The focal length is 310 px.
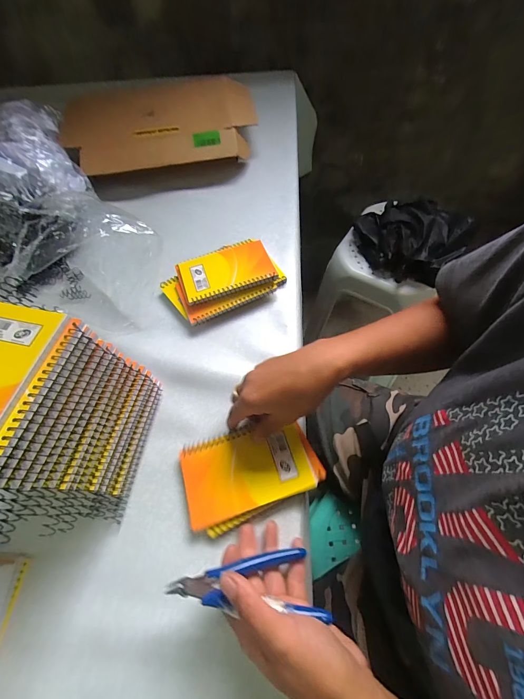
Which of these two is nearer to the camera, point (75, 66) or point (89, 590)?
point (89, 590)

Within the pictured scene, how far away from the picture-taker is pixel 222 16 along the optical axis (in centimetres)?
79.2

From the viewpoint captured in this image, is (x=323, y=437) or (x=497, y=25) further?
(x=497, y=25)

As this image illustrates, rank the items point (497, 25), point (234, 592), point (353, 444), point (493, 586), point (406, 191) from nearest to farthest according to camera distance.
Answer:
point (493, 586), point (234, 592), point (353, 444), point (497, 25), point (406, 191)

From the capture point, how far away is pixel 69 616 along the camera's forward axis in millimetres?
289

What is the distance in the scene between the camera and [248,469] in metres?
0.325

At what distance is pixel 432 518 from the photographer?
0.228 metres

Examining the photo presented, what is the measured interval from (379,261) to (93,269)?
2.003 feet

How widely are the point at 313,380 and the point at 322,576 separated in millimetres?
371

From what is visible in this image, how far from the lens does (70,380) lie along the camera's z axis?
0.831 feet

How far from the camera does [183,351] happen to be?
1.355 ft

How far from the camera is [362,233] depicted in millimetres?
784

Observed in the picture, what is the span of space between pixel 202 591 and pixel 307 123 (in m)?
1.212

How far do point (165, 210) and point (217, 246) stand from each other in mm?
118

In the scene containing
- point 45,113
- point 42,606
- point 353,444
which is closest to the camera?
point 42,606

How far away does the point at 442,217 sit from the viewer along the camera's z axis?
741mm

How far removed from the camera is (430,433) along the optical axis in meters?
0.252

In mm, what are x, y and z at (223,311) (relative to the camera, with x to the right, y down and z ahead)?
(-54, -53, 427)

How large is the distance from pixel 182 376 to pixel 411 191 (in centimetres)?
130.0

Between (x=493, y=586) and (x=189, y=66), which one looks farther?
(x=189, y=66)

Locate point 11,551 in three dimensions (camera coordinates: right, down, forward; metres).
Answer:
(-0.253, 0.205, 0.312)

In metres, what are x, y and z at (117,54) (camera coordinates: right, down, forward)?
(-0.433, -0.886, 0.924)

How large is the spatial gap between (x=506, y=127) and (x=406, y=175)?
315 millimetres
